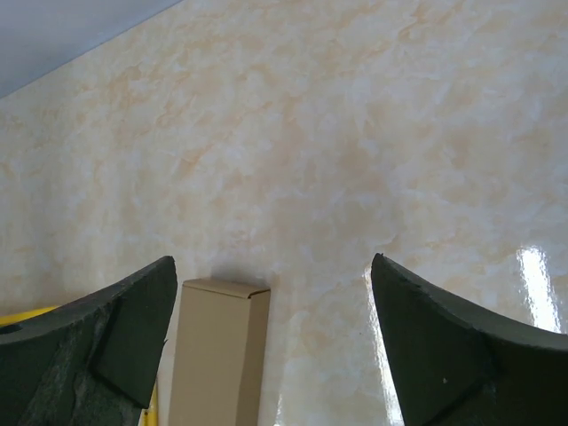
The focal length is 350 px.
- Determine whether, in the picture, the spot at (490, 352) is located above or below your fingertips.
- below
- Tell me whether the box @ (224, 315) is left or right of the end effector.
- left
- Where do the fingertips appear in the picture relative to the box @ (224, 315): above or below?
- above
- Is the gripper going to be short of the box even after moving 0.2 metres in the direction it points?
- no
